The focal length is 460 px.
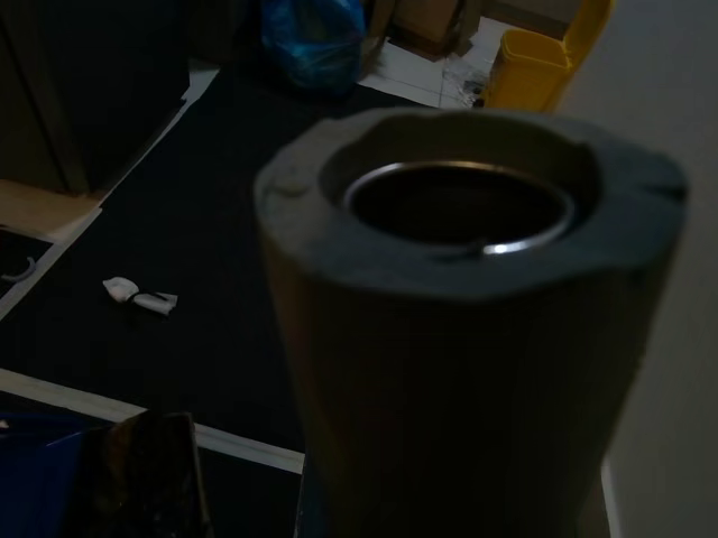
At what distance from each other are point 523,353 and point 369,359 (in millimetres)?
23

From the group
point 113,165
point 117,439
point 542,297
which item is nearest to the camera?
point 542,297

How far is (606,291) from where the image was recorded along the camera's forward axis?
2.58 inches

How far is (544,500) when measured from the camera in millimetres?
87

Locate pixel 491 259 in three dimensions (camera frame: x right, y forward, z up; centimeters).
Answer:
(2.0, 6.9, 0.1)

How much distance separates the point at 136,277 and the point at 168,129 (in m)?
0.49

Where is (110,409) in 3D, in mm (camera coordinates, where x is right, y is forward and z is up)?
(-402, 738, -232)

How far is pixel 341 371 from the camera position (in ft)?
0.24

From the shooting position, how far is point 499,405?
7.3 centimetres

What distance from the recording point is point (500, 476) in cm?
8.1

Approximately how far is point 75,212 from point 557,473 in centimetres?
111.0

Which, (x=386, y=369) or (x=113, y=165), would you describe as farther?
(x=113, y=165)

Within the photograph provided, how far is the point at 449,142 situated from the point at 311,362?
5.4cm

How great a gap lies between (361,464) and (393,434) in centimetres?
1.2

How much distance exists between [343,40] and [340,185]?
1.43 metres

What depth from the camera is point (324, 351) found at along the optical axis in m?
0.07

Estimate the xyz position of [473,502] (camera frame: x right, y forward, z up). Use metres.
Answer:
(0.021, 0.083, -0.043)

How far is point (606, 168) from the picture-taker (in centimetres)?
8.2

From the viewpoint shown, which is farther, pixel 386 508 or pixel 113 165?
pixel 113 165

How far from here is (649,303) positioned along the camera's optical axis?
0.07 metres

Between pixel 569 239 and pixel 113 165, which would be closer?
pixel 569 239

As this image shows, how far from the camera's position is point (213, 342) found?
2.792ft

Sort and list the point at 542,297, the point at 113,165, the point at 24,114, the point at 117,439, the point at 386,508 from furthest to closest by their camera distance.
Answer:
the point at 113,165, the point at 24,114, the point at 117,439, the point at 386,508, the point at 542,297
